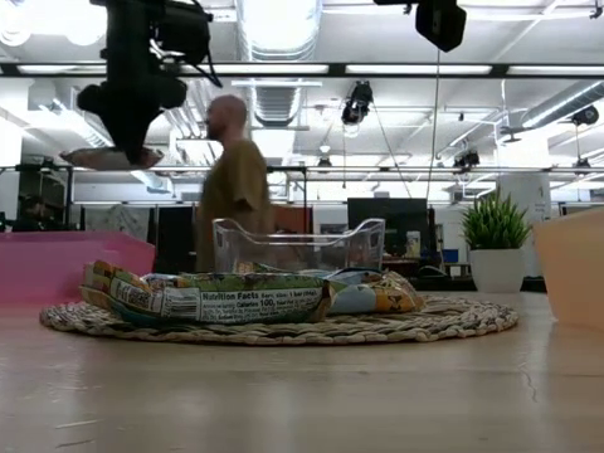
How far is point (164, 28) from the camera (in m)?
0.544
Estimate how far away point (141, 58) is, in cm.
52.9
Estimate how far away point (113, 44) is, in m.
0.516
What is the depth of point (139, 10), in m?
0.522
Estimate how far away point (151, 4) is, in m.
0.538
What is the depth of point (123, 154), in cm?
56.0
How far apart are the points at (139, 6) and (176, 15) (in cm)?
4.8
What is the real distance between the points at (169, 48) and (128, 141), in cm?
14.3
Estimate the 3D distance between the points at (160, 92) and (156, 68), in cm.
9.0
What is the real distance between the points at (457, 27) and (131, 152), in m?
0.417
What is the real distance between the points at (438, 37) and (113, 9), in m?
0.396
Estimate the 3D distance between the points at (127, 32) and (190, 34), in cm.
8.3
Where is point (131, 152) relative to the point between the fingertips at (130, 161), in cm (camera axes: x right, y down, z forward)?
0.6, -1.0, -1.3
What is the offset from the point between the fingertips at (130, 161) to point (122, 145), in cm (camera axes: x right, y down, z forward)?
-0.9, -2.2, -0.3
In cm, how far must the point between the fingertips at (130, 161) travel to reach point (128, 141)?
3.2
